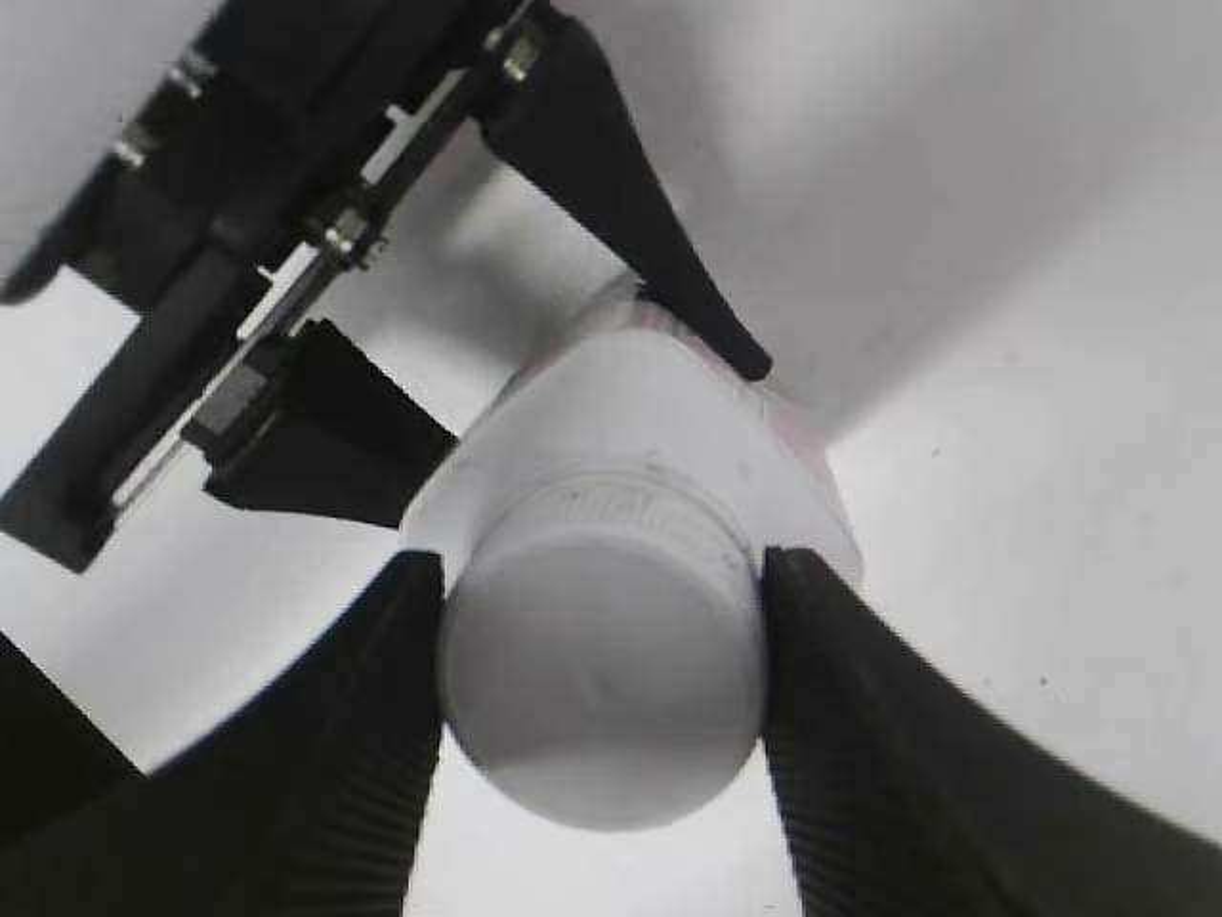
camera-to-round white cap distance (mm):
107
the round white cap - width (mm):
38
